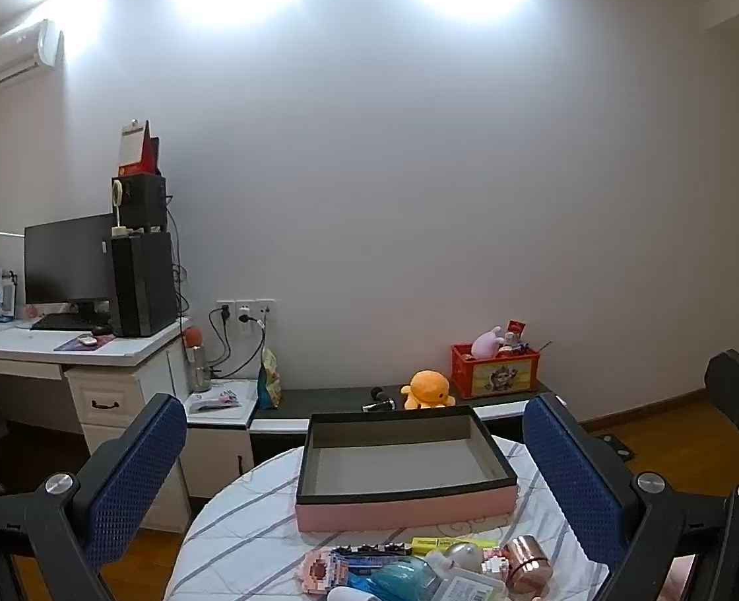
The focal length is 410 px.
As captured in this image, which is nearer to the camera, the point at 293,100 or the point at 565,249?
the point at 293,100

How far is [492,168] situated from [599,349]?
102.9cm

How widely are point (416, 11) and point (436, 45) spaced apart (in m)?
0.194

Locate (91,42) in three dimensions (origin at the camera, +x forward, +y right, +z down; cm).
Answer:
(134.3, -135.8, -125.0)

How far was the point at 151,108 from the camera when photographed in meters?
1.441

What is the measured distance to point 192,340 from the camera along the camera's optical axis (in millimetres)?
1488

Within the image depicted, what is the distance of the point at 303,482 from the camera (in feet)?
1.595

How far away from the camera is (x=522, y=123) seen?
62.14 inches

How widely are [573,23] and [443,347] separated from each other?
174.5 centimetres

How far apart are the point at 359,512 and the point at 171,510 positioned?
1.141 meters

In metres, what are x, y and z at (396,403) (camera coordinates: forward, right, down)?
(1.478, 0.103, 0.383)

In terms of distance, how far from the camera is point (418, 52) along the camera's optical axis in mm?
1495

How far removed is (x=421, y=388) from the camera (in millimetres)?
1424

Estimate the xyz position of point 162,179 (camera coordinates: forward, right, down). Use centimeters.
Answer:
(137.8, -79.8, -46.2)

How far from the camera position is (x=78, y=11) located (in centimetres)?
129.5

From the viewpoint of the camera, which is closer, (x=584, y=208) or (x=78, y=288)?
(x=78, y=288)

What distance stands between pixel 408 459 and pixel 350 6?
1.737 metres

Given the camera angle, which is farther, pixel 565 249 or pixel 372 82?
pixel 565 249

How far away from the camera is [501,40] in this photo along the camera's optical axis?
1506mm

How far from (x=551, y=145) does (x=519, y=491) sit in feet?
5.184

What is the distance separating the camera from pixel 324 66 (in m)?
1.478
